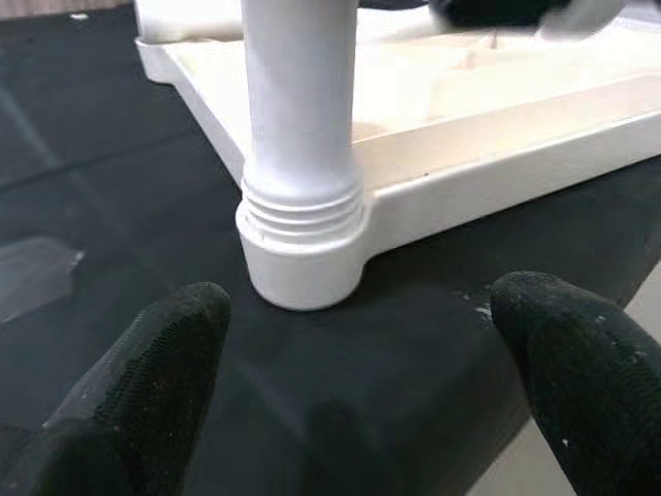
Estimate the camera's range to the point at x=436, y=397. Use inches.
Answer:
It's about 6.3 in away.
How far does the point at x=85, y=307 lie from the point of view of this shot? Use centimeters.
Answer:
Depth: 19.3 cm.
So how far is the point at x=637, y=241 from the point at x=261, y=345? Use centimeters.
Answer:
Around 21.2 cm, point to point.
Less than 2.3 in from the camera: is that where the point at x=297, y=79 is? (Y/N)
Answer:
N
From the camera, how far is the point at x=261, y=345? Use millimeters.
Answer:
Depth: 177 mm.
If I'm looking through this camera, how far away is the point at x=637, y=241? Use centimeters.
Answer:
23.3 cm from the camera.
